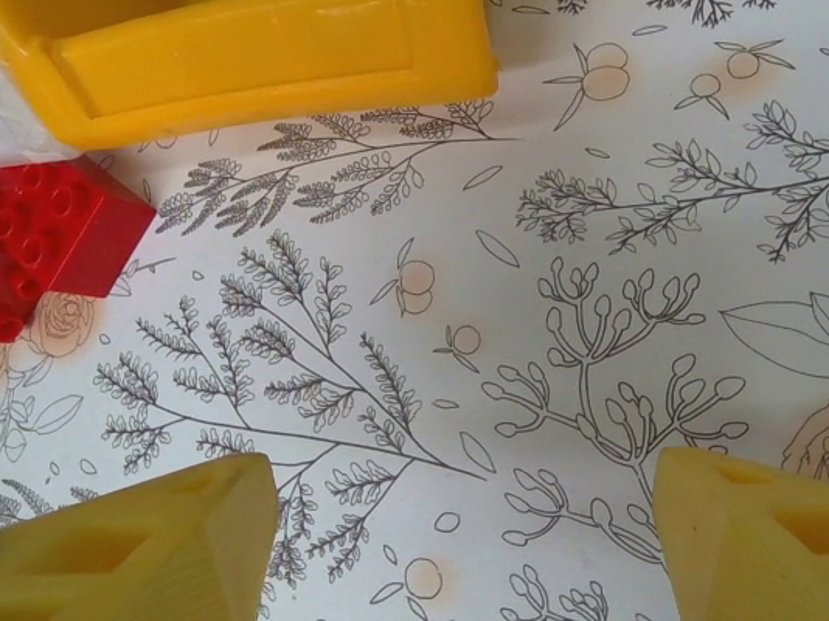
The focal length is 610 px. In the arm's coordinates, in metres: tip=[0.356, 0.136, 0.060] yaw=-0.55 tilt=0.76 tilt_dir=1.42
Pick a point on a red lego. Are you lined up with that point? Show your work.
Red lego: pixel (34, 241)
Spot straight below the gripper: (534, 454)
Gap right in the picture ≈ -0.135 m
Gap up in the picture ≈ 0.057 m
Picture right, in the arm's axes = (cos(yaw), sin(yaw)) = (cos(-0.55), sin(-0.55)) = (0.853, -0.523)
Picture up, in the arm's axes = (-sin(yaw), cos(yaw)) = (0.523, 0.853)
Move = gap right × picture right + gap up × picture up = -0.135 × (0.853, -0.523) + 0.057 × (0.523, 0.853) = (-0.085, 0.119) m
New position = tip + move = (0.356, 0.136) + (-0.085, 0.119) = (0.271, 0.255) m
Distance to move = √((-0.085)² + 0.119²) = 0.146 m
Lined up (within 0.02 m)? 0.146 ≥ 0.02, so no
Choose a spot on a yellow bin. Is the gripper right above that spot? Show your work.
Yellow bin: pixel (269, 53)
Spot straight below the gripper: (534, 454)
Gap right in the picture ≈ -0.046 m
Gap up in the picture ≈ 0.086 m
Picture right, in the arm's axes = (cos(yaw), sin(yaw)) = (cos(-0.55), sin(-0.55)) = (0.853, -0.523)
Picture up, in the arm's axes = (-sin(yaw), cos(yaw)) = (0.523, 0.853)
Move = gap right × picture right + gap up × picture up = -0.046 × (0.853, -0.523) + 0.086 × (0.523, 0.853) = (0.006, 0.097) m
New position = tip + move = (0.356, 0.136) + (0.006, 0.097) = (0.362, 0.233) m
Distance to move = √(0.006² + 0.097²) = 0.097 m
Lined up (within 0.02 m)? 0.097 ≥ 0.02, so no
